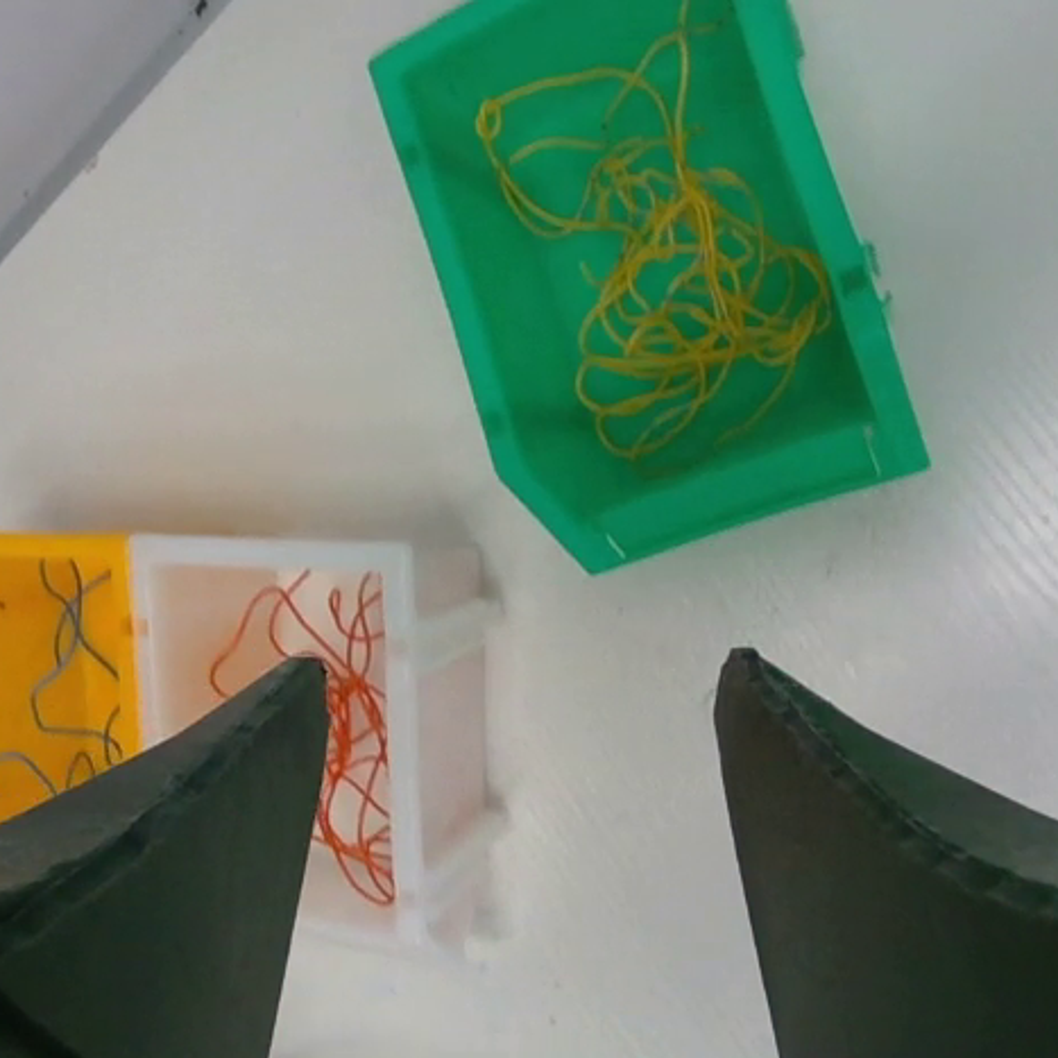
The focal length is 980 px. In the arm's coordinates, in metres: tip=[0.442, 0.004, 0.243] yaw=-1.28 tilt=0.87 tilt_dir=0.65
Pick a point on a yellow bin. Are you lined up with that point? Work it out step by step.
Yellow bin: pixel (1, 658)
Going straight down, the gripper lands at: (769, 555)
Offset right in the image ≈ -0.333 m
Offset up in the image ≈ -0.053 m
Image right, in the arm's axes = (cos(yaw), sin(yaw)) = (cos(-1.28), sin(-1.28)) = (0.287, -0.958)
Image up, in the arm's axes = (-sin(yaw), cos(yaw)) = (0.958, 0.287)
Move = offset right · image right + offset up · image up = -0.333 · (0.287, -0.958) + (-0.053) · (0.958, 0.287) = (-0.146, 0.304) m
Target = tip + move = (0.442, 0.004) + (-0.146, 0.304) = (0.296, 0.308) m
Length of the move = √((-0.146)² + 0.304²) = 0.337 m
Lined up (within 0.02 m)? 0.337 ≥ 0.02, so no
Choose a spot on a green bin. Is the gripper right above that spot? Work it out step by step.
Green bin: pixel (463, 272)
Going straight down, the gripper lands at: (769, 555)
Offset right in the image ≈ -0.082 m
Offset up in the image ≈ 0.092 m
Image right, in the arm's axes = (cos(yaw), sin(yaw)) = (cos(-1.28), sin(-1.28)) = (0.287, -0.958)
Image up, in the arm's axes = (-sin(yaw), cos(yaw)) = (0.958, 0.287)
Move = offset right · image right + offset up · image up = -0.082 · (0.287, -0.958) + 0.092 · (0.958, 0.287) = (0.065, 0.105) m
Target = tip + move = (0.442, 0.004) + (0.065, 0.105) = (0.507, 0.109) m
Length of the move = √(0.065² + 0.105²) = 0.123 m
Lined up (within 0.02 m)? 0.123 ≥ 0.02, so no
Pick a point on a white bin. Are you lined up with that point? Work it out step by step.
White bin: pixel (440, 683)
Going straight down, the gripper lands at: (769, 555)
Offset right in the image ≈ -0.108 m
Offset up in the image ≈ -0.046 m
Image right, in the arm's axes = (cos(yaw), sin(yaw)) = (cos(-1.28), sin(-1.28)) = (0.287, -0.958)
Image up, in the arm's axes = (-sin(yaw), cos(yaw)) = (0.958, 0.287)
Move = offset right · image right + offset up · image up = -0.108 · (0.287, -0.958) + (-0.046) · (0.958, 0.287) = (-0.075, 0.090) m
Target = tip + move = (0.442, 0.004) + (-0.075, 0.090) = (0.367, 0.094) m
Length of the move = √((-0.075)² + 0.090²) = 0.117 m
Lined up (within 0.02 m)? 0.117 ≥ 0.02, so no
